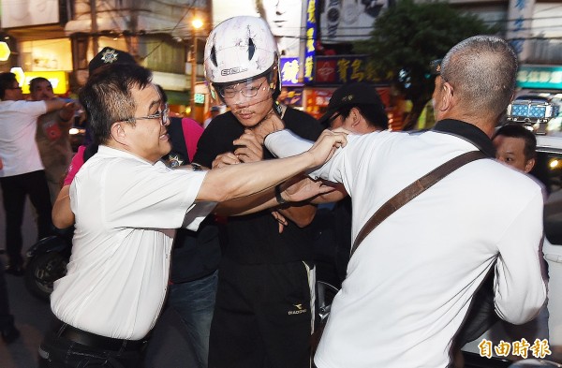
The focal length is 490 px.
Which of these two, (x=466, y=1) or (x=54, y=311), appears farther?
(x=466, y=1)

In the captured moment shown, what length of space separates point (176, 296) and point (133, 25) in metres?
24.0

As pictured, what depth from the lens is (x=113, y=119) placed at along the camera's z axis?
191 cm

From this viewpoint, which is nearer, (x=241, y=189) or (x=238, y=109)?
(x=241, y=189)

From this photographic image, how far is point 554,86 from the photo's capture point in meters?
17.8

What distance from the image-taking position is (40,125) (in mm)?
6027

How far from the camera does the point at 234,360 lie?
239 cm

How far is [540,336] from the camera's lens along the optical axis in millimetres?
2992

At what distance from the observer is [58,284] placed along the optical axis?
2.06 meters

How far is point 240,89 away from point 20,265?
183 inches

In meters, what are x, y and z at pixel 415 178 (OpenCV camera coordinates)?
(0.40, -0.02, 1.46)

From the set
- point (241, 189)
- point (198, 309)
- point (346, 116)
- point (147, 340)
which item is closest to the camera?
point (241, 189)

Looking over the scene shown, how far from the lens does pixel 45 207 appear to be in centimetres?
586

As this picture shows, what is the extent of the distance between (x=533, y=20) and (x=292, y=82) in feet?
32.0

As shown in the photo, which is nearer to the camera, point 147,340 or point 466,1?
point 147,340

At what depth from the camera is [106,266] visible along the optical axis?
1893 mm

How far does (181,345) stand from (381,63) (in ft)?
52.6

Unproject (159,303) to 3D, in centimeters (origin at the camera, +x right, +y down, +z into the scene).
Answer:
(-51, 51, 207)

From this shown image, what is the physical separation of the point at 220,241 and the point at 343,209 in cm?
114

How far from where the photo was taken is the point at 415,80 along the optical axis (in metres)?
18.2

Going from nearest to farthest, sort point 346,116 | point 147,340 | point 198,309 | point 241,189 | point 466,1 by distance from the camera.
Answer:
1. point 241,189
2. point 147,340
3. point 198,309
4. point 346,116
5. point 466,1

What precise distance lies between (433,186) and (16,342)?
4025 millimetres

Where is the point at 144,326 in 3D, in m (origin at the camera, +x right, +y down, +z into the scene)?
(-0.56, 0.59, 2.03)
